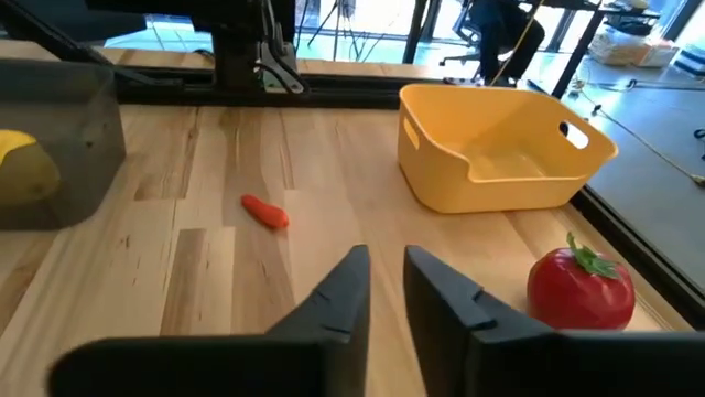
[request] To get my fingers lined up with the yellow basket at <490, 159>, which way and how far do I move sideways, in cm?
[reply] The left-right offset of the yellow basket at <490, 159> with respect to the end effector is 15.3 cm to the right.
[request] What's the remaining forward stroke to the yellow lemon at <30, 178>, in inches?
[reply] In the gripper's forward direction, the gap from the tips to the yellow lemon at <30, 178> measures 5.3 in.
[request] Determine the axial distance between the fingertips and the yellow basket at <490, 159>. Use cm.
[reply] Looking down the gripper's axis, the fingertips are behind the yellow basket at <490, 159> by 34.0 cm.
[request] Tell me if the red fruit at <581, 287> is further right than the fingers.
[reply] yes
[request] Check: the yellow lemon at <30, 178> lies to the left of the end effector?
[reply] yes
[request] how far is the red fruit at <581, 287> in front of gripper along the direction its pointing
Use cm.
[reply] Along the tool axis, the red fruit at <581, 287> sits beyond the tool tip by 10.5 cm.
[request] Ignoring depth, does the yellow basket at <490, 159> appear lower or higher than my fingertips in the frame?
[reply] In the frame, the yellow basket at <490, 159> appears higher than the fingertips.
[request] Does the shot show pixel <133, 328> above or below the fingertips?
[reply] In the shot, pixel <133, 328> is below the fingertips.
